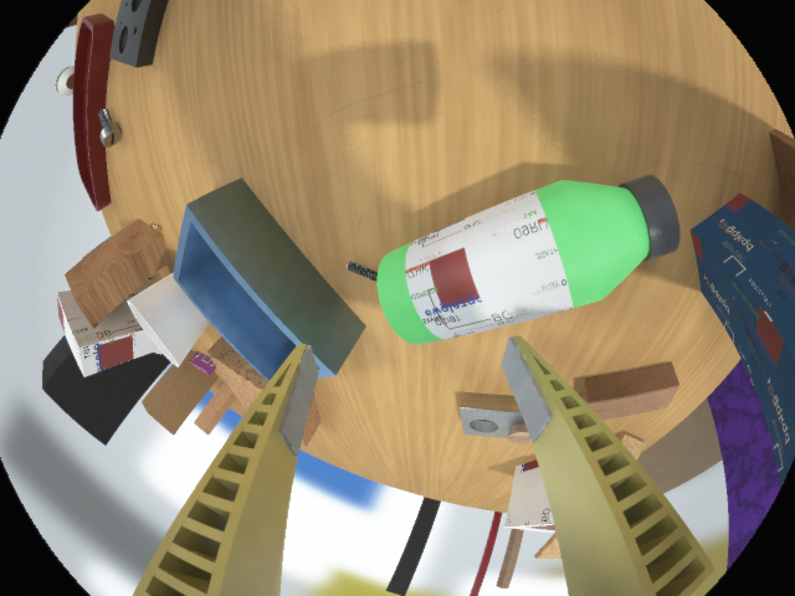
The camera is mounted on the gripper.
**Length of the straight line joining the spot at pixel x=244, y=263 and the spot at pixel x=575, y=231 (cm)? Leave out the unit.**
16

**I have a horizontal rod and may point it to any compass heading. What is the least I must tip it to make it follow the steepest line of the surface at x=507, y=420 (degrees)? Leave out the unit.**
1

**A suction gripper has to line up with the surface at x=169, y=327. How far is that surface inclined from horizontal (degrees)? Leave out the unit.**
82

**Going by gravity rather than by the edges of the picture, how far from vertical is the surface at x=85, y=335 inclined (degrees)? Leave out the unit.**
32

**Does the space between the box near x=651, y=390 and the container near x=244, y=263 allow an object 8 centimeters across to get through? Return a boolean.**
true

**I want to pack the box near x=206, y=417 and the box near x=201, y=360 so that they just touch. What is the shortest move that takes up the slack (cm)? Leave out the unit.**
9

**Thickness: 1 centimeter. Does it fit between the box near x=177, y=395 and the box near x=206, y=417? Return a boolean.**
true

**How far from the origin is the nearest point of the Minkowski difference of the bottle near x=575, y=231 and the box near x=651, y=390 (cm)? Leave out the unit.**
9

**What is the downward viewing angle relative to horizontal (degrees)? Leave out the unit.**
47

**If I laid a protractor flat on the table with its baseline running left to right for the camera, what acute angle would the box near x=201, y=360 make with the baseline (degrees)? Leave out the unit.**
13

